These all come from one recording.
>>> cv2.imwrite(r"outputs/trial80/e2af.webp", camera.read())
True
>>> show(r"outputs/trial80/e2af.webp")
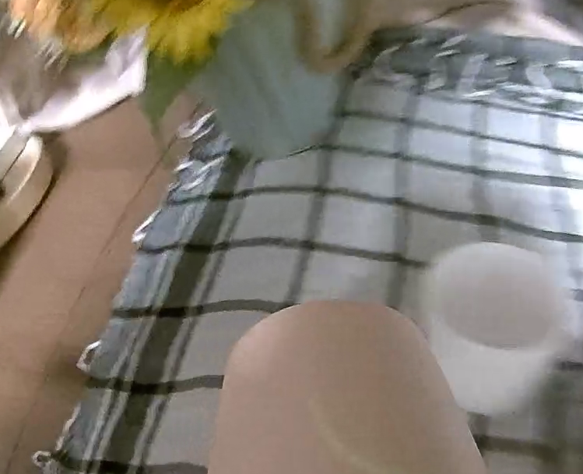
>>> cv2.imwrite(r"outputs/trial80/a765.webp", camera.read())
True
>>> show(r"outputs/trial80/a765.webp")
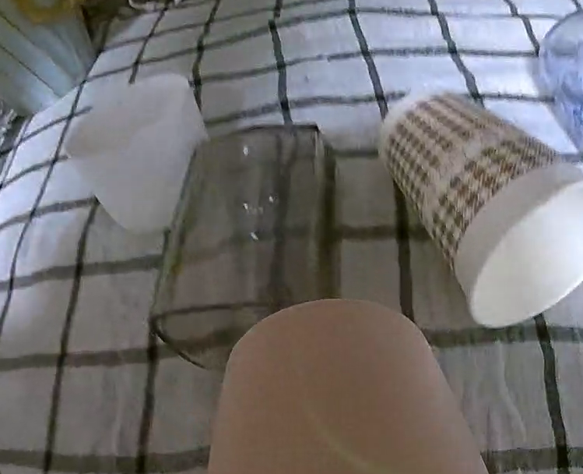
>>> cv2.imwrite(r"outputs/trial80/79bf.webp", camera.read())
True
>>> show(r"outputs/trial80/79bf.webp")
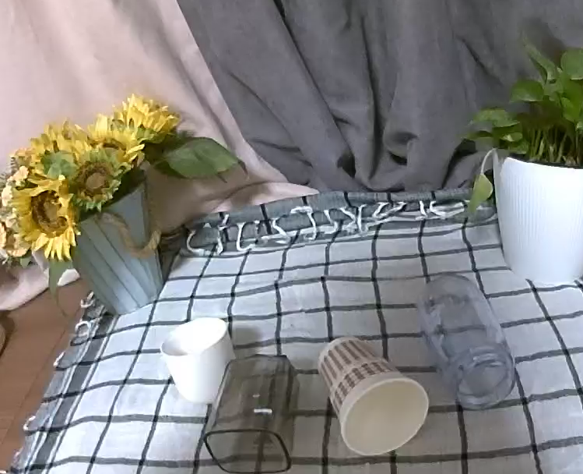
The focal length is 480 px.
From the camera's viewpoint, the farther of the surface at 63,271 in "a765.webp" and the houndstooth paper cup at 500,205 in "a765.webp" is the surface at 63,271 in "a765.webp".
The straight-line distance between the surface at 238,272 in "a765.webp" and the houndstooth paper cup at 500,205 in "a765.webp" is 0.088 metres.
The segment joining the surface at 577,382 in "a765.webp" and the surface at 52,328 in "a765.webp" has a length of 0.261 metres.
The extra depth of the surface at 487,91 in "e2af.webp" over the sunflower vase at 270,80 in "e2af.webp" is 0.082 metres.
